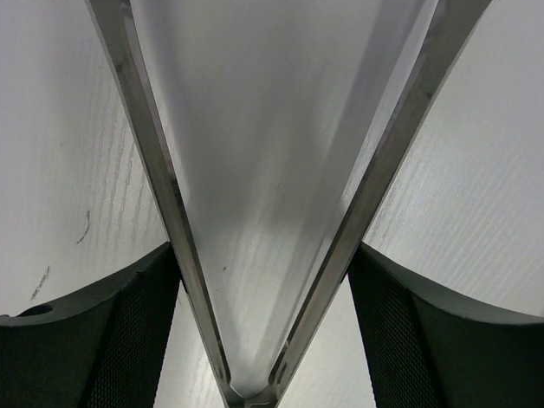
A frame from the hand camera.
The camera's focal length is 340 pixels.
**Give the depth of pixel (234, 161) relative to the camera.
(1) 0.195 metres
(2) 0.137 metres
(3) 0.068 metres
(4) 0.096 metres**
2

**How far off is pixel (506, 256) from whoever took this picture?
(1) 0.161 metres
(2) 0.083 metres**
1

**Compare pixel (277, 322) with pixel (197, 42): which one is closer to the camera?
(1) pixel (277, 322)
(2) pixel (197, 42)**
2

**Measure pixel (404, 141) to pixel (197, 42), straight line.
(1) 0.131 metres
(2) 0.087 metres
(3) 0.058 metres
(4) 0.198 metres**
2

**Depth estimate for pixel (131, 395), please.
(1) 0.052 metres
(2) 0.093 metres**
2

